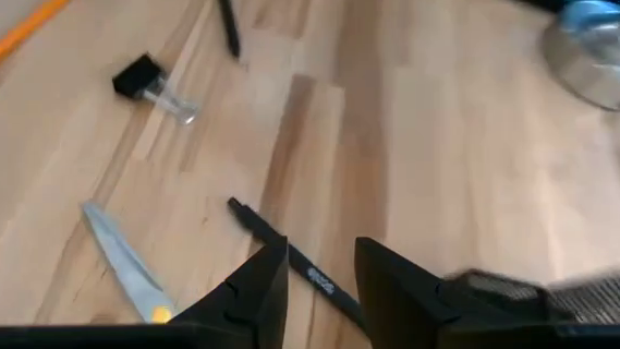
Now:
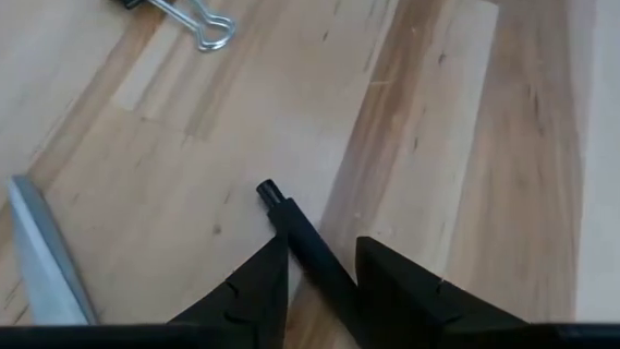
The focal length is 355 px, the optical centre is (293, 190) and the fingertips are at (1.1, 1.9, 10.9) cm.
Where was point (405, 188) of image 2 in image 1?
[300, 189]
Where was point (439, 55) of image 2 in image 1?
[314, 116]
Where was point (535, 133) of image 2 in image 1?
[367, 155]
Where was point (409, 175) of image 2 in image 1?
[302, 182]
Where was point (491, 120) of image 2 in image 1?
[344, 149]
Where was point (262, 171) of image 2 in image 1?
[224, 190]
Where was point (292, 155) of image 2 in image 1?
[239, 179]
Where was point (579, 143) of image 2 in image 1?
[386, 157]
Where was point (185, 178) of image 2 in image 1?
[183, 196]
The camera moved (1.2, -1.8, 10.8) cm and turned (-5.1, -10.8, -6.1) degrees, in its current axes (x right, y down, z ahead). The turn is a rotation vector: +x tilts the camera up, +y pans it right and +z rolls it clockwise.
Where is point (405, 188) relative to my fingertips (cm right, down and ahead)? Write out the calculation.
Same point in image 1: (300, 189)
Lens distortion: small
With the camera's turn undone = (300, 189) rotated by (5.1, 10.8, 6.1) degrees = (370, 161)
Shift in x = 370 - 405 = -35 px
Pixels from centre = 370 - 293 = 77 px
Depth = (focal length × move right - pixels from centre × move ahead) / shift = (355 × 1.2 - 77 × 10.8) / (-35) = (426 - 831.6) / (-35) = -405.6 / (-35) = 11.6 cm
Right of the camera = (x - centre x) × depth / focal length = (405 - 293) × 11.6 / 355 = 3.7 cm
Down from the camera = (y - centre y) × depth / focal length = (188 - 190) × 11.6 / 355 = -0.1 cm
Offset = (right, down, depth) - fingertips = (3.7, -0.1, 11.6) - (1.1, 1.9, 10.9) = (2.6, -2.0, 0.7) cm
Would the fingertips close on that exact spot? maybe
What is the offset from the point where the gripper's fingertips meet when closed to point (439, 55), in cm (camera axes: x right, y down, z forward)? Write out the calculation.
Same point in image 1: (314, 116)
Lens distortion: small
With the camera's turn undone = (314, 116) rotated by (5.1, 10.8, 6.1) degrees = (394, 86)
Shift in x = 394 - 439 = -45 px
Pixels from centre = 394 - 293 = 101 px
Depth = (focal length × move right - pixels from centre × move ahead) / shift = (355 × 1.2 - 101 × 10.8) / (-45) = (426 - 1090.8) / (-45) = -664.8 / (-45) = 14.8 cm
Right of the camera = (x - centre x) × depth / focal length = (439 - 293) × 14.8 / 355 = 6.1 cm
Down from the camera = (y - centre y) × depth / focal length = (55 - 190) × 14.8 / 355 = -5.6 cm
Offset = (right, down, depth) - fingertips = (6.1, -5.6, 14.8) - (1.1, 1.9, 10.9) = (5.0, -7.5, 3.9) cm
Would the fingertips close on that exact spot? no
